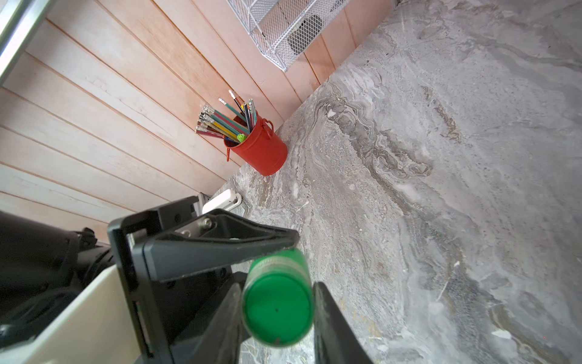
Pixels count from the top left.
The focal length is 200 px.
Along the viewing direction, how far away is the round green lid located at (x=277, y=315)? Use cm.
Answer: 8.8 cm
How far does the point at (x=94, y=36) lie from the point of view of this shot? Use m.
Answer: 0.370 m
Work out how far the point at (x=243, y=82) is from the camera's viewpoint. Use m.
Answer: 0.509 m
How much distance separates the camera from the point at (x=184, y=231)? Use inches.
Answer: 4.9 in
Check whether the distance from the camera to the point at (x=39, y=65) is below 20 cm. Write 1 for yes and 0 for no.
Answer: 0
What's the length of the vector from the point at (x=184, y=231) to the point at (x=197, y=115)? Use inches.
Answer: 17.8 in
